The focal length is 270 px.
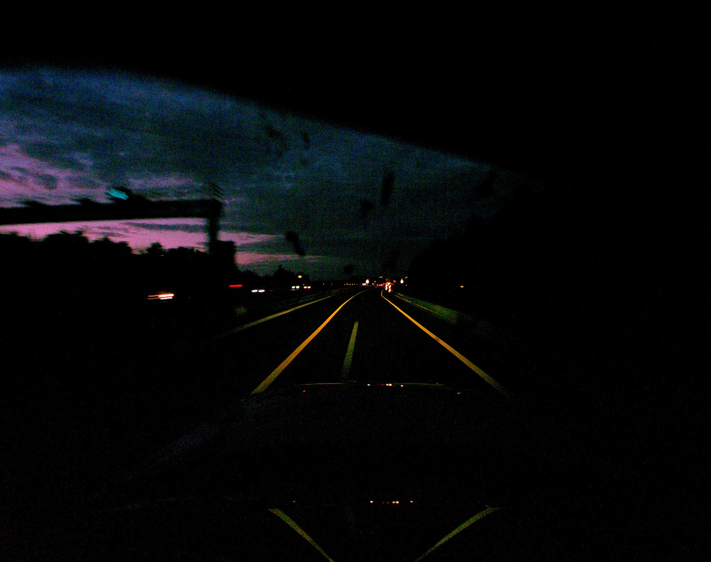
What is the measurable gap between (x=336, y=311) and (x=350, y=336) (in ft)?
22.9

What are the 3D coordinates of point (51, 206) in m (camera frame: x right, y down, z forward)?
(-20.95, -4.88, 18.07)

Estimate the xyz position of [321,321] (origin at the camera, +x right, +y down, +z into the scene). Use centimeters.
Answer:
(-156, 165, 1057)

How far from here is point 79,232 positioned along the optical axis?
48256mm

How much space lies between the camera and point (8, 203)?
1813 centimetres

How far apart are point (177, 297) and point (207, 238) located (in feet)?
67.2

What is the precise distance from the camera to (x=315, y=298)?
24.7m

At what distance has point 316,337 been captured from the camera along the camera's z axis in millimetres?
7419

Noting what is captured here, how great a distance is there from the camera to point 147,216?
17040mm

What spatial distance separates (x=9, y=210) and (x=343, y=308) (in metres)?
22.5

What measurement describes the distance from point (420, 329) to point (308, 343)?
3804 millimetres

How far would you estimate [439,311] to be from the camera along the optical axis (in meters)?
11.1

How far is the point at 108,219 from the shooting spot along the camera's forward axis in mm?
17265

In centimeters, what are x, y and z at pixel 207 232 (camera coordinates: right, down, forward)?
(-965, -296, 1679)

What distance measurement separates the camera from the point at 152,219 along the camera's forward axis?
17678mm

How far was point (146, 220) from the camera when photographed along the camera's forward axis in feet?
58.0

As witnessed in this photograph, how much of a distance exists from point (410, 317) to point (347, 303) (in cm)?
884
